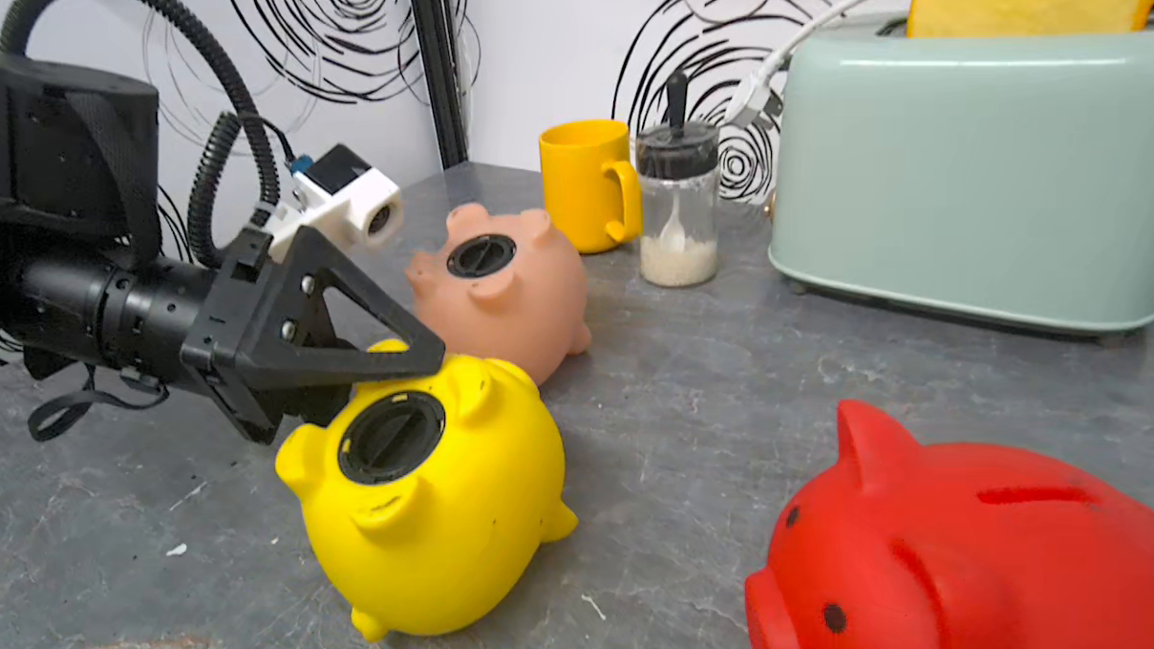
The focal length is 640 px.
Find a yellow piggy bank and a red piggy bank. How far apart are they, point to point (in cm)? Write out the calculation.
Yellow piggy bank: at (426, 486), depth ~ 23.3 cm
Red piggy bank: at (987, 637), depth ~ 14.9 cm
Gap in the image plane ~ 14.4 cm
Depth gap = 23.3 - 14.9 = 8.4 cm
Total distance = sqrt(gap in the image plane**2 + depth gap**2) = sqrt(14.4**2 + 8.4**2) = 16.7 cm
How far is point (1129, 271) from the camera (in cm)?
35.4
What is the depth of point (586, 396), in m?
0.421
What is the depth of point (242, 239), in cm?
28.3
